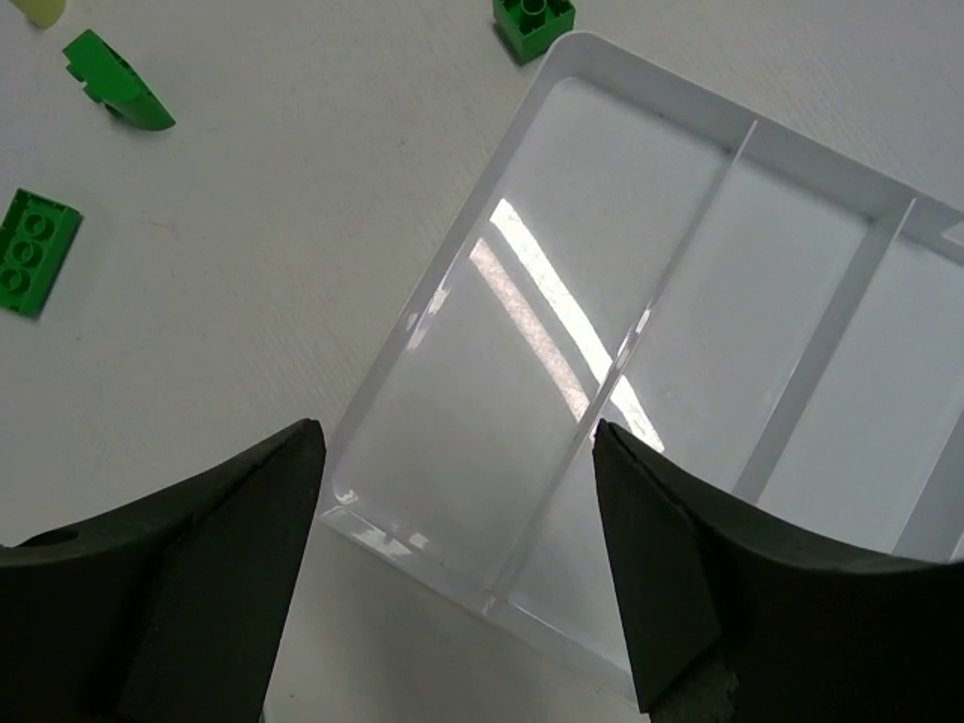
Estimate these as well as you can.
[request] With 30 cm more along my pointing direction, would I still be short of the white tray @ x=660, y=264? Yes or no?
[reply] no
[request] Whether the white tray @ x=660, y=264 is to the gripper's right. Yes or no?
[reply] yes
